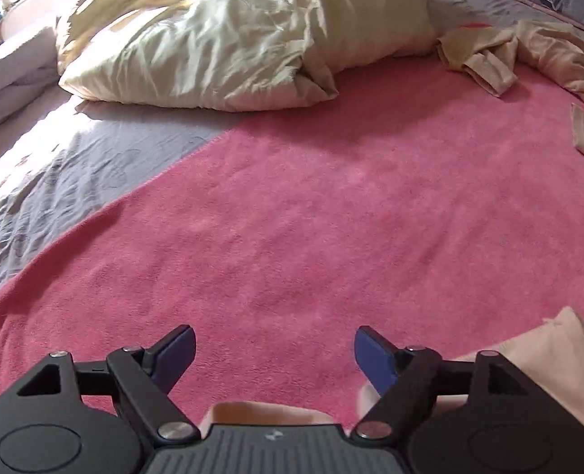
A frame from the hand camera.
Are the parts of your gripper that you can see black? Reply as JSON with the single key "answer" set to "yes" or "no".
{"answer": "yes"}

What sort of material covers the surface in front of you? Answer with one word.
Fabric

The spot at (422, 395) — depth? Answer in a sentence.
Measured from the camera, the spot at (422, 395) is 7 cm away.

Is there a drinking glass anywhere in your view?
No, there is no drinking glass in view.

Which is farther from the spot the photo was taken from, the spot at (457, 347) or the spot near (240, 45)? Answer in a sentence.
Of the two, the spot at (457, 347) and the spot near (240, 45), the farther is the spot near (240, 45).

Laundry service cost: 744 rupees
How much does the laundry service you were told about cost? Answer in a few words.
744 rupees

